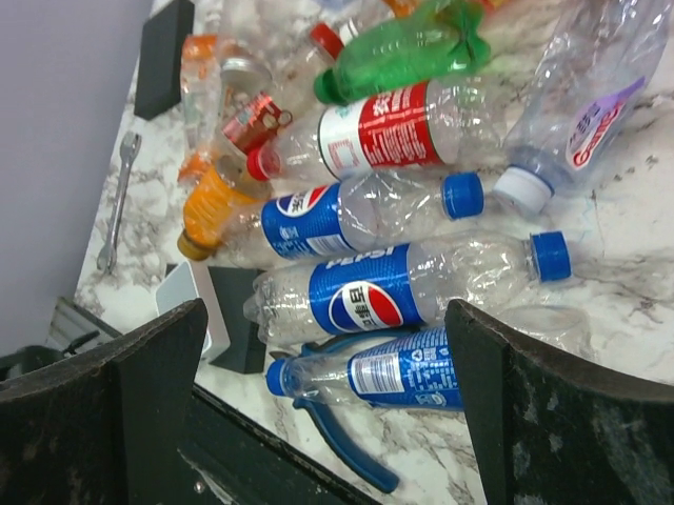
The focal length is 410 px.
In the approach direction, what's the distance between the fingertips and the green cap?
=> about 27.7 cm
how much further does the gripper need to advance to be level with the green-capped bottle seen at 434,42
=> about 20.8 cm
How far forward, along the gripper's axis, is the Pepsi bottle seen at 403,284 from the tips of the jaws?
=> about 7.7 cm
Estimate the left/right move needed to align the gripper with the Pepsi bottle seen at 403,284.
=> 4.7 cm to the right
